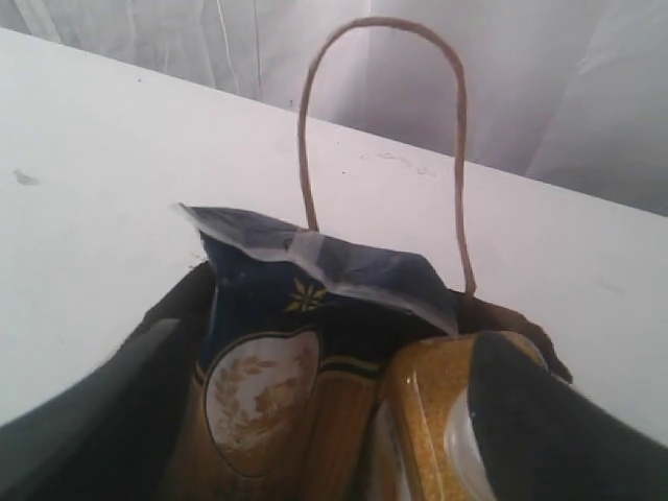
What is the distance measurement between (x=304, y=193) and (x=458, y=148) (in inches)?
9.40

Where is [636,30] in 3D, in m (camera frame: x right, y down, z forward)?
(0.300, -0.194, 0.512)

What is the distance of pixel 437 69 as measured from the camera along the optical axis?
628 mm

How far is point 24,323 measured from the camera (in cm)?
49.2

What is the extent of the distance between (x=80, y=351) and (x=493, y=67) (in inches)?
20.81

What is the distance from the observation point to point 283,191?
582 mm

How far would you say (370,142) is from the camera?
627 mm

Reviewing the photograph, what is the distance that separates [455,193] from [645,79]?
0.745ft

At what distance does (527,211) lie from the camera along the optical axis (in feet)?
1.871

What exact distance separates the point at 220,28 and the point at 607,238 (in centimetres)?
56.9

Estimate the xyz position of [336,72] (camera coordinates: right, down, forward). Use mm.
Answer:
(6, -206, 688)

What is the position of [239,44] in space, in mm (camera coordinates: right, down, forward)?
(-133, -262, 742)

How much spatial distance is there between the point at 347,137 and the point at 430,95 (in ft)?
0.416

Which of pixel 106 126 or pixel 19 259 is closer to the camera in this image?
pixel 19 259

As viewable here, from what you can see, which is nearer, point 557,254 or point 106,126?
point 557,254

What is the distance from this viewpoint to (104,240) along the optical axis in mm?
542

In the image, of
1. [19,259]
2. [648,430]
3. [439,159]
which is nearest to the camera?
[648,430]

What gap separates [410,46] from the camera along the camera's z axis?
0.617 meters

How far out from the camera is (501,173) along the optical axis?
60.1 centimetres

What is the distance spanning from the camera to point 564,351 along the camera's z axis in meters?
0.480

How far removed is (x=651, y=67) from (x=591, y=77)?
0.057 m

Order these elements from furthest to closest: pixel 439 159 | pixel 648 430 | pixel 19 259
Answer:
pixel 439 159, pixel 19 259, pixel 648 430

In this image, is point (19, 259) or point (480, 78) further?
point (480, 78)
